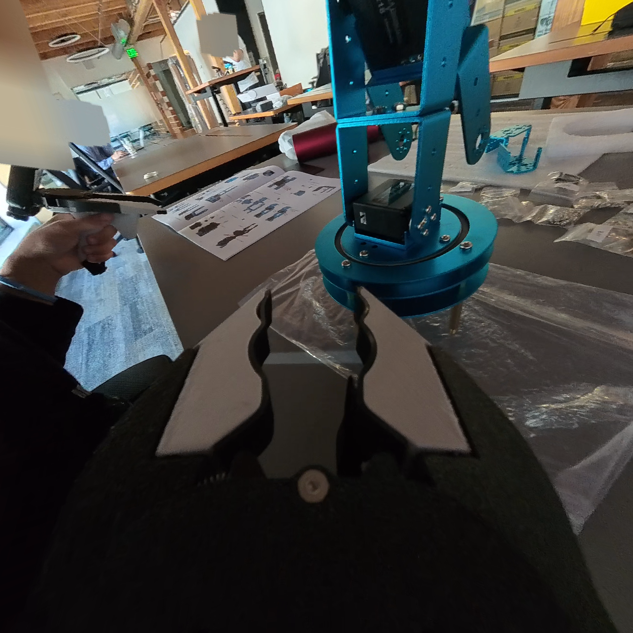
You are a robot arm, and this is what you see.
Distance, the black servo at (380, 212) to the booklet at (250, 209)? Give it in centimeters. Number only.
40.6
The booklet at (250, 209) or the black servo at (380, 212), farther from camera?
booklet
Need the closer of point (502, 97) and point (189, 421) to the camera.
point (189, 421)
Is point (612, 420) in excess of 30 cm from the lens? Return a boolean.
False
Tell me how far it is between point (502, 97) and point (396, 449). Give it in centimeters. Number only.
481.6
